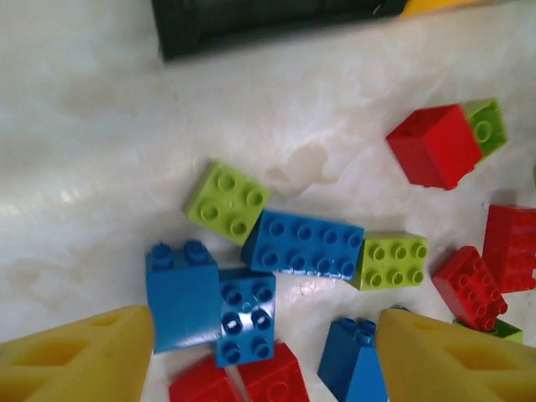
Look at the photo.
Could you work out the distance between the square lime-green brick located at [226, 200] and the long blue brick located at [303, 244]? Spell it out.
Five centimetres.
